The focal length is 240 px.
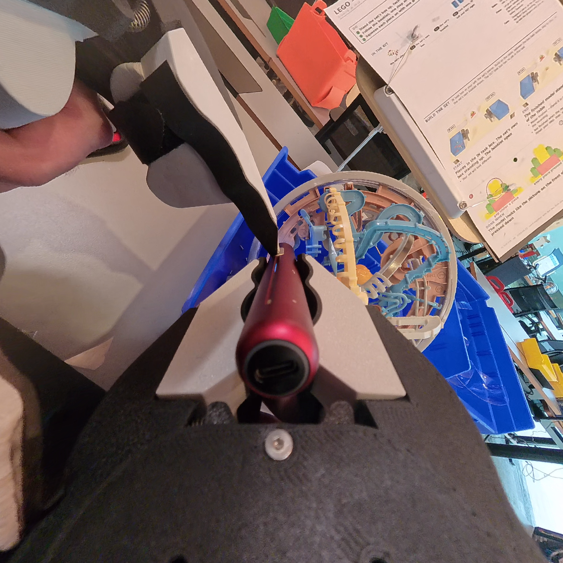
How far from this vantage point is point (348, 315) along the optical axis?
0.293ft

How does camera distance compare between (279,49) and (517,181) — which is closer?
(517,181)

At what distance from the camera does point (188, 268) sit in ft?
0.791

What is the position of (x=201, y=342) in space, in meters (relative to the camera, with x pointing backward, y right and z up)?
(-0.077, -0.026, -0.020)

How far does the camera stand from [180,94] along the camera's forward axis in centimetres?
8.6

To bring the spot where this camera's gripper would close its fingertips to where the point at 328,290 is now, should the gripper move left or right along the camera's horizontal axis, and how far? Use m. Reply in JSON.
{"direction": "right", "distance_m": 0.020}

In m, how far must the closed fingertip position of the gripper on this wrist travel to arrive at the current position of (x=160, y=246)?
0.145

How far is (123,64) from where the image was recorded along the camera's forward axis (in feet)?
0.285

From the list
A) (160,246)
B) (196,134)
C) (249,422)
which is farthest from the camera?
(160,246)

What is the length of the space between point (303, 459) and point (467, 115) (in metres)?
0.465

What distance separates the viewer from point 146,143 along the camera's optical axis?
0.358ft

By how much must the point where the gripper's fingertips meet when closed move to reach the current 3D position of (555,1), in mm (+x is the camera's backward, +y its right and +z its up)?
(-185, 390, 385)

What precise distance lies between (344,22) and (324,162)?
0.228m

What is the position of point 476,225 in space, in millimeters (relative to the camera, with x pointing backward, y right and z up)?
(-351, 289, 83)

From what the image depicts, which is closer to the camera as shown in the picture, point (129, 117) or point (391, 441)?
point (391, 441)

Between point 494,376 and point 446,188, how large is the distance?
38.1 cm

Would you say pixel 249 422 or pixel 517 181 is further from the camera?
pixel 517 181

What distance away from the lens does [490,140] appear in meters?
0.338

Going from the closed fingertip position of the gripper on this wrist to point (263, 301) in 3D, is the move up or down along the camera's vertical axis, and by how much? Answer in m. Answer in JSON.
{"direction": "down", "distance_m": 0.021}

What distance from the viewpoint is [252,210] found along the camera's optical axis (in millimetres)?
124

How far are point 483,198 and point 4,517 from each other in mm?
541

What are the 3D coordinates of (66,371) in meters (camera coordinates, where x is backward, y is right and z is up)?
(-0.149, -0.136, -0.057)

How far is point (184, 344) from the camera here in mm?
76

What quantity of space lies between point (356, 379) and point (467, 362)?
353 millimetres

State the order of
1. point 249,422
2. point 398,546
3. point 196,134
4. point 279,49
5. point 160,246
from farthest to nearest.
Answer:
point 279,49
point 160,246
point 249,422
point 196,134
point 398,546

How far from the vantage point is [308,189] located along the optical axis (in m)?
0.232

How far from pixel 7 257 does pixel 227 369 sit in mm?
202
